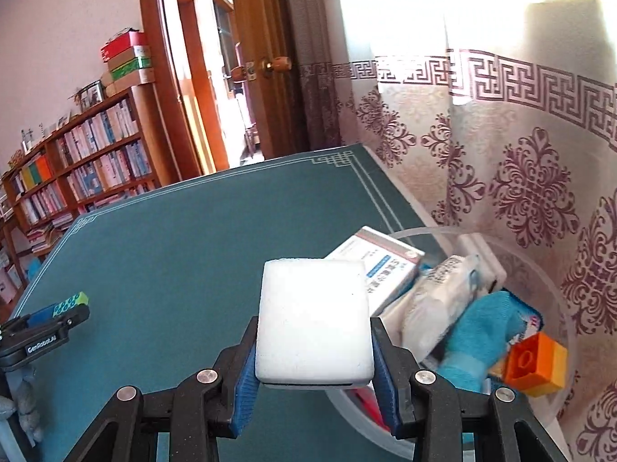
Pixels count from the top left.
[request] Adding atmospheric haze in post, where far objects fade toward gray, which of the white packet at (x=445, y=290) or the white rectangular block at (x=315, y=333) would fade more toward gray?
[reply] The white packet
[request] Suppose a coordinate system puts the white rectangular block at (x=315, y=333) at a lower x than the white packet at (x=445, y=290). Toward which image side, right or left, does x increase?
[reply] Right
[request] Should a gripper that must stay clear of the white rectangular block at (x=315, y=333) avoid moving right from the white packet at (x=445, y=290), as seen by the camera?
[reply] No
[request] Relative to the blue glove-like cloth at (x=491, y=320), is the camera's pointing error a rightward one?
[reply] No
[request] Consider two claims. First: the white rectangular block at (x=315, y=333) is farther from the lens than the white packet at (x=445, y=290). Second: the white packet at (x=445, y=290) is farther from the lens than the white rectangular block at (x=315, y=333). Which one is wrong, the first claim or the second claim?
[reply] The first claim
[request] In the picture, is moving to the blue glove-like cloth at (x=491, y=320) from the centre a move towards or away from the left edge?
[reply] Away from
